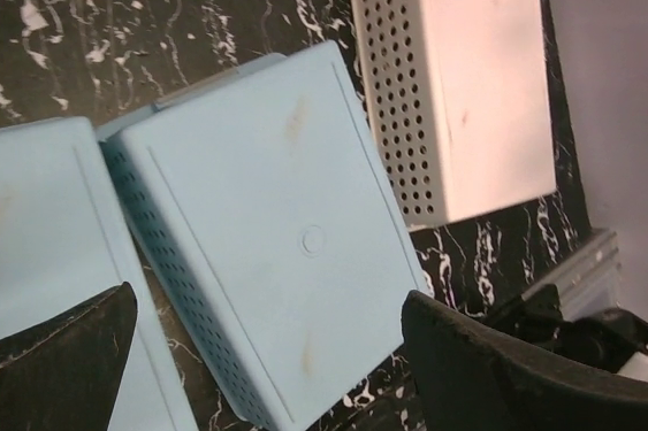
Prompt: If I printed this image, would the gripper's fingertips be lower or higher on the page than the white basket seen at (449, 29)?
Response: Lower

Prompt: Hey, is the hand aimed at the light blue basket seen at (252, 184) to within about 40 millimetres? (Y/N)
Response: N

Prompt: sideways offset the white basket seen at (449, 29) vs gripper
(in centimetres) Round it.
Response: Right: 17 centimetres

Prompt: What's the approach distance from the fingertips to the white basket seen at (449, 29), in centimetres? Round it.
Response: 34 centimetres

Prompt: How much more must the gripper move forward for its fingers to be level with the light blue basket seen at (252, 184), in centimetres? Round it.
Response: 16 centimetres

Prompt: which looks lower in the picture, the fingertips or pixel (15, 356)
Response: Pixel (15, 356)

